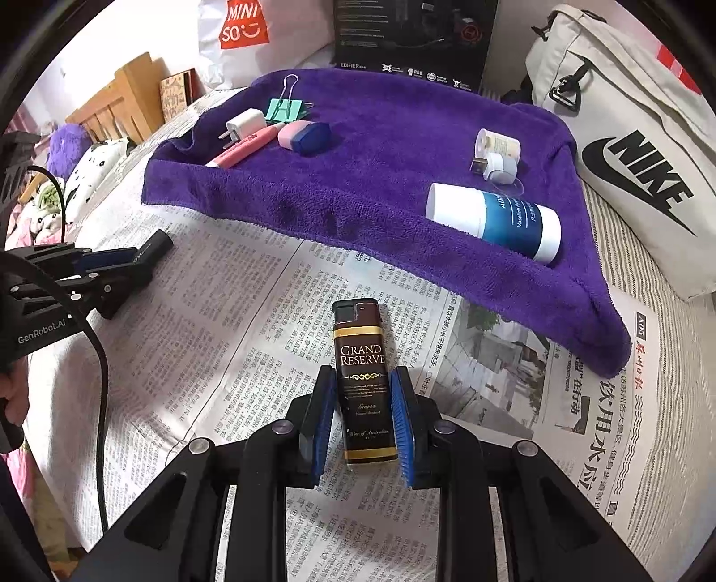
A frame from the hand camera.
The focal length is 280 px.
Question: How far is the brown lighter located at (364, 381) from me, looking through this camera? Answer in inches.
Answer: 4.6 in

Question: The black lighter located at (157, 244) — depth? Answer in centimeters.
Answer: 15.4 cm

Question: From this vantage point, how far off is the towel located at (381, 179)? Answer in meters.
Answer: 0.178 m

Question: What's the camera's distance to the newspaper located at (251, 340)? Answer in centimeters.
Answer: 13.4 cm

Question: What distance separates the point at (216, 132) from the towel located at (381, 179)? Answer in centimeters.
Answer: 17.5 cm

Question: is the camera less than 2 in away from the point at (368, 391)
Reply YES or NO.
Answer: NO

